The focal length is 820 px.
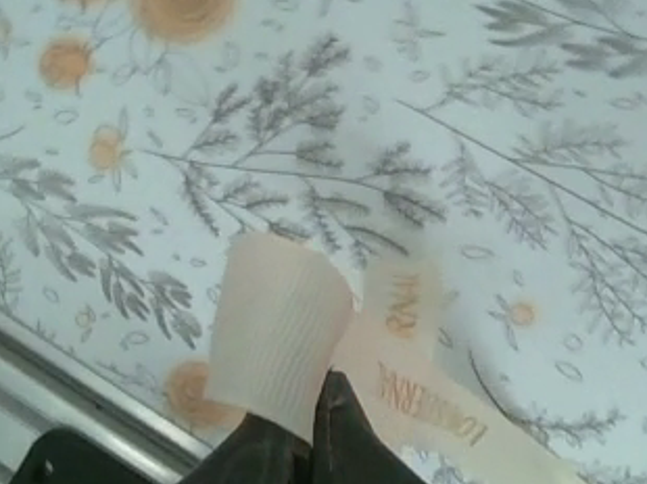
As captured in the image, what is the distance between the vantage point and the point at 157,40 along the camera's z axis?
321 millimetres

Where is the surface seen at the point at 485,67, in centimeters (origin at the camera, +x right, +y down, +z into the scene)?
(6.0, -6.5, 31.0)

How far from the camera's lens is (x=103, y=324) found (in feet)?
1.093

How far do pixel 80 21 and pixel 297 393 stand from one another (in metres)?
0.246

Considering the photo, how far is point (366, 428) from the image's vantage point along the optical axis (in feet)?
0.351

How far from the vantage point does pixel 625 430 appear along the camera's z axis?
31.6cm

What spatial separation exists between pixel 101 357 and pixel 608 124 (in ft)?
0.720

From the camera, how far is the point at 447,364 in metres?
0.321

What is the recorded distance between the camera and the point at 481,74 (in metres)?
0.310

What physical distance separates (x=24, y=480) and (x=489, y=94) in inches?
9.58

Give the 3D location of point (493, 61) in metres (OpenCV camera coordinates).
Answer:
(0.063, -0.067, 0.310)

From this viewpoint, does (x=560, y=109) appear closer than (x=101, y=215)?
Yes

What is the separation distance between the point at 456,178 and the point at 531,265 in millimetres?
44

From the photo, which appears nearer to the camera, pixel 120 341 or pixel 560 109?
pixel 560 109

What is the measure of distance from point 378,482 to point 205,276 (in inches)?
9.66

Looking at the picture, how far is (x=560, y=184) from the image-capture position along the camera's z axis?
0.311m

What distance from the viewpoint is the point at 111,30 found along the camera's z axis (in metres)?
0.323

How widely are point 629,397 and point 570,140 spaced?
10.1 cm

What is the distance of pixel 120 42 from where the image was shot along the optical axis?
0.323m

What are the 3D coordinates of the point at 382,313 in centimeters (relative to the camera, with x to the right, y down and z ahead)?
(2.3, 2.8, 32.2)
